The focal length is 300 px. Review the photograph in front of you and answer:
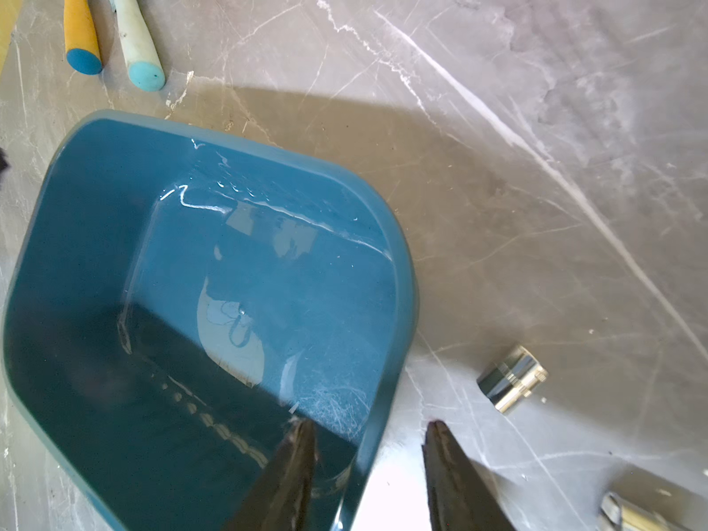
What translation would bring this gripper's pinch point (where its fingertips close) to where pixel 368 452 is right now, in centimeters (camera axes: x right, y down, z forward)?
(0.2, 0.5, 0.1)

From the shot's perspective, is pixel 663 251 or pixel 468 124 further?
pixel 468 124

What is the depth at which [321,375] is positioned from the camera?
16.9 cm

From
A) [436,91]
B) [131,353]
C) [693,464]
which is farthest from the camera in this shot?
[131,353]

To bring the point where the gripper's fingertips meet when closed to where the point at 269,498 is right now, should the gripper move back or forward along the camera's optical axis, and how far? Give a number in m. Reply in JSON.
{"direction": "back", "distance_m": 0.029}

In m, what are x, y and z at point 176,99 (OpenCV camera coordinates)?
(-0.149, -0.130, 0.256)

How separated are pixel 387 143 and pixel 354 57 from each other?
0.062 metres

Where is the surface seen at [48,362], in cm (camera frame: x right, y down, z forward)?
(-19.1, 5.6, 19.1)

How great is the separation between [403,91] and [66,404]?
257mm

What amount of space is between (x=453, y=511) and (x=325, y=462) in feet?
0.389

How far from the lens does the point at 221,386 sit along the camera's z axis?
19.5 cm

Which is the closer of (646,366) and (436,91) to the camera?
(646,366)

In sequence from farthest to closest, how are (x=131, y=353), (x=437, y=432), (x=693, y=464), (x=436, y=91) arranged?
(x=131, y=353), (x=436, y=91), (x=693, y=464), (x=437, y=432)

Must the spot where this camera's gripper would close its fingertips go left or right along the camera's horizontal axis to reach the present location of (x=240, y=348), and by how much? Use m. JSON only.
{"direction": "left", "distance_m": 0.075}

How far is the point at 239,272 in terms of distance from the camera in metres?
0.199

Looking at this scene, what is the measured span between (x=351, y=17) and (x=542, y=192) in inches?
6.29

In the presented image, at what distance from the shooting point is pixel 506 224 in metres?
0.145

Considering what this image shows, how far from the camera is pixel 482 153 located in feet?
0.503

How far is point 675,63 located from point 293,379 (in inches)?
9.13

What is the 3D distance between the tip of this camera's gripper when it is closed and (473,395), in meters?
0.073

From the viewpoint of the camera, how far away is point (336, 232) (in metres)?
0.173

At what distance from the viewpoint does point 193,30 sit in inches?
10.18

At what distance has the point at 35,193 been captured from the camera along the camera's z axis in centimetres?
32.9

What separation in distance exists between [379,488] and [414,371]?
2.32 inches

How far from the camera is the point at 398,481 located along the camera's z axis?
0.150 metres

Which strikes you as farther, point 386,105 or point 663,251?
point 386,105

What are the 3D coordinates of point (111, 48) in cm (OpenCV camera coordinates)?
(-24.2, -20.2, 30.4)
